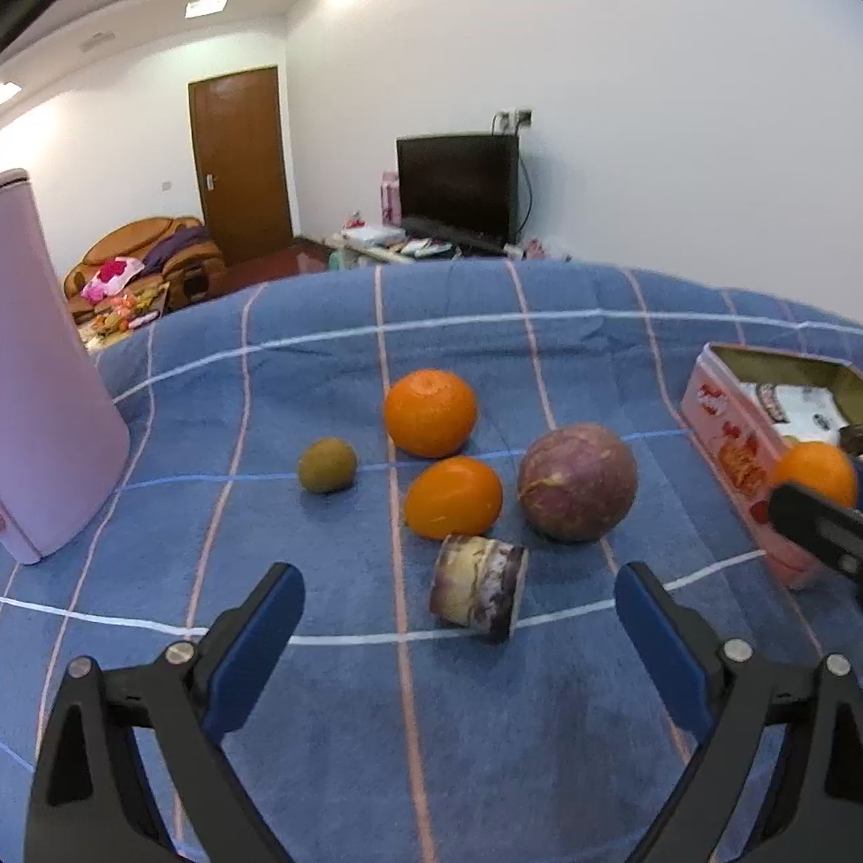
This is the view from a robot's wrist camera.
In terms of width, is the dark mottled rind smaller than 0.06 m? (Y/N)

Y.

Using the blue checked cloth at (470, 696) as the anchor, which vertical direction in the image is the big purple-brown round fruit at (577, 480)? Answer up or down.

Up.

Tell me whether the dark mottled rind is left or right of the small greenish-brown kiwi-like fruit at (328, 465) in the image.

Right.

For the small greenish-brown kiwi-like fruit at (328, 465) to end up at the big purple-brown round fruit at (577, 480), does it shift right or left?

Right.

Going by the photo, to move the small greenish-brown kiwi-like fruit at (328, 465) to where the blue checked cloth at (470, 696) is, would you go right or left?

Right.

Looking at the gripper camera image, is the small greenish-brown kiwi-like fruit at (328, 465) narrower than 0.041 m? (Y/N)

Y.

What camera-frame translation would place the smaller orange at (453, 496) exactly where the small greenish-brown kiwi-like fruit at (328, 465) is (left/right, up/down, forward/back)? Measure in m.

0.058 m to the left; 0.012 m up; 0.024 m forward.

Moving the small greenish-brown kiwi-like fruit at (328, 465) so it sits at the blue checked cloth at (470, 696): farther from the camera, or closer to the camera?

Closer.

